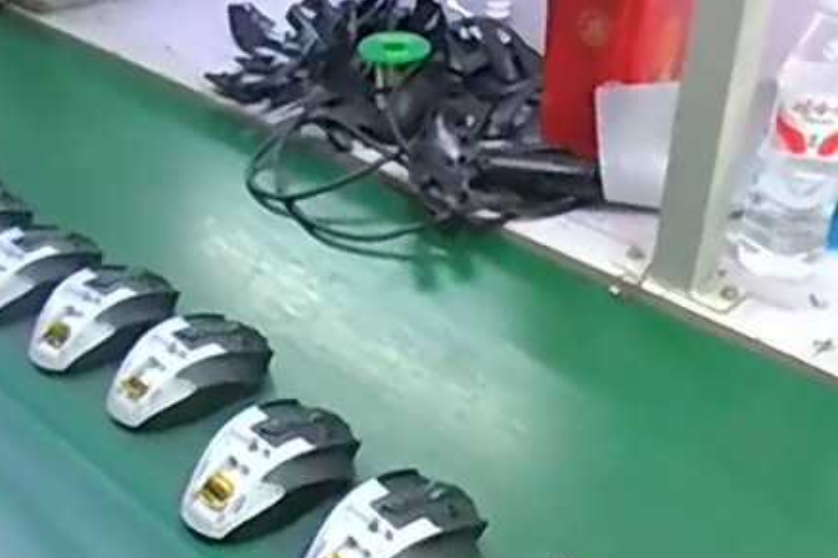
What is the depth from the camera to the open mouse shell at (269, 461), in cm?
66.5
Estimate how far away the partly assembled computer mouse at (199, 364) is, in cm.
74.4
